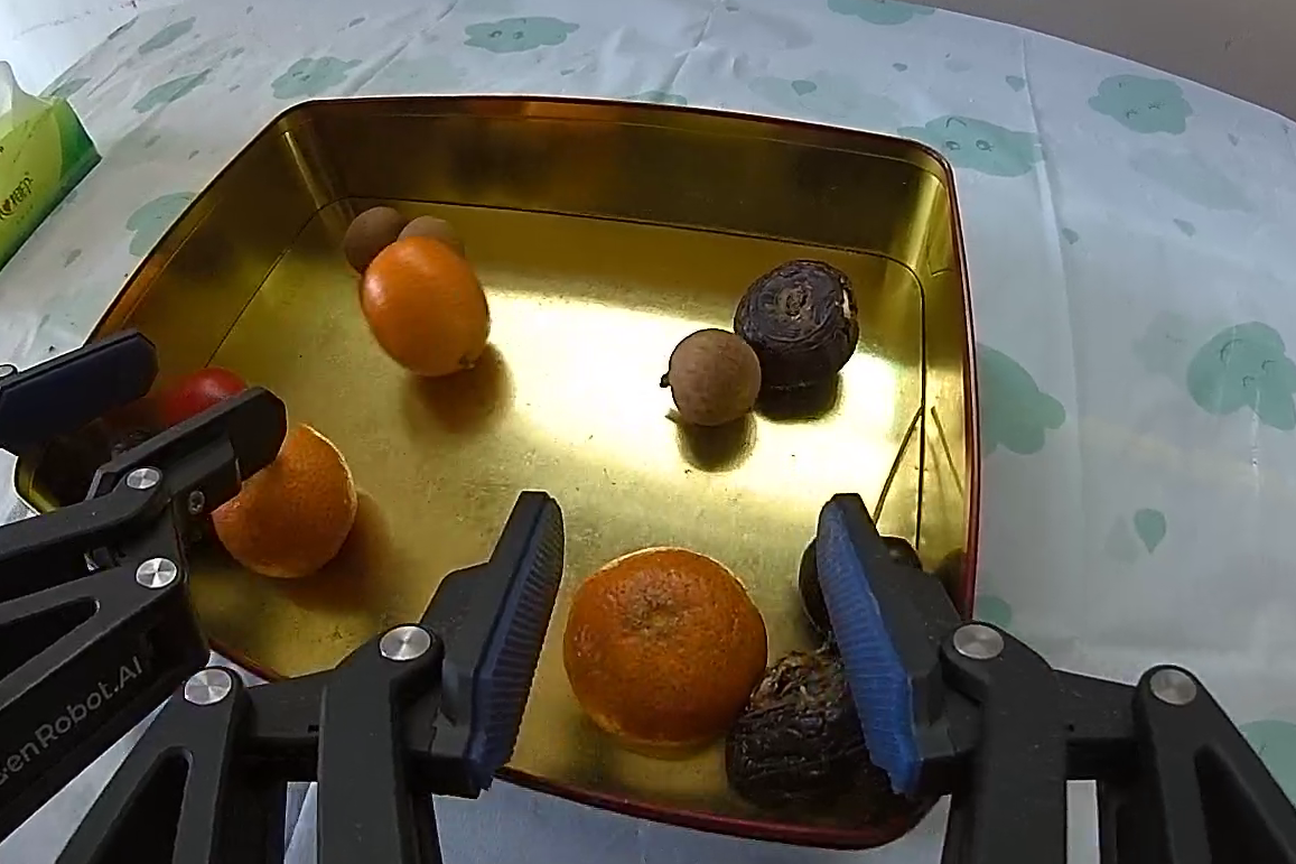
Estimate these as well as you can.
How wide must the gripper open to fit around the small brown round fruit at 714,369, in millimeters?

roughly 24 mm

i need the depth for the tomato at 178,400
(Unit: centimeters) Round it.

Around 16 cm.

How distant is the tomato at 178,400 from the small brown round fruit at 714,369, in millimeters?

Roughly 157 mm.

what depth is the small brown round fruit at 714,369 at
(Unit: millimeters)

174 mm, roughly.

